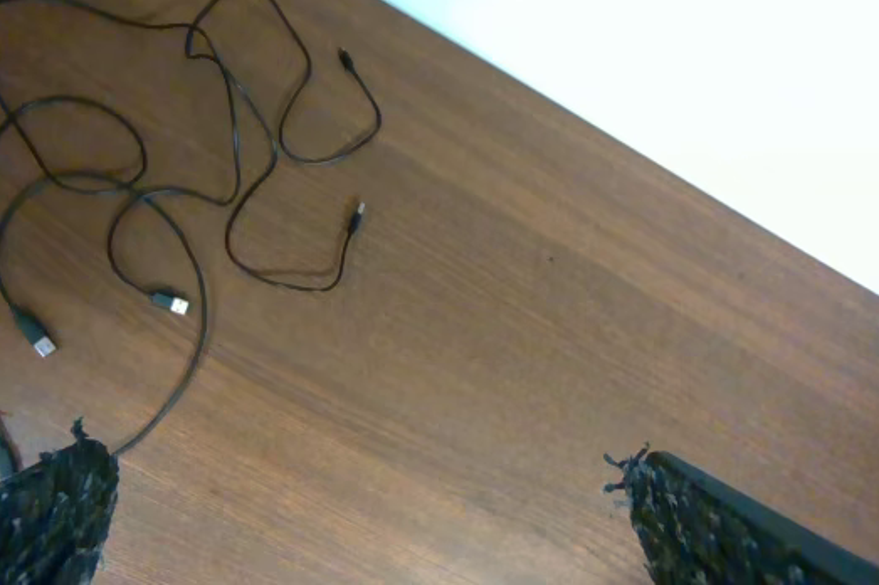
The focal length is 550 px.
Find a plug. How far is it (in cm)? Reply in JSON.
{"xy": [27, 323], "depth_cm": 45.1}
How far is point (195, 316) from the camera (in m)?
0.485
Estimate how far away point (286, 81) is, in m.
0.548
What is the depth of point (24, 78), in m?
0.495
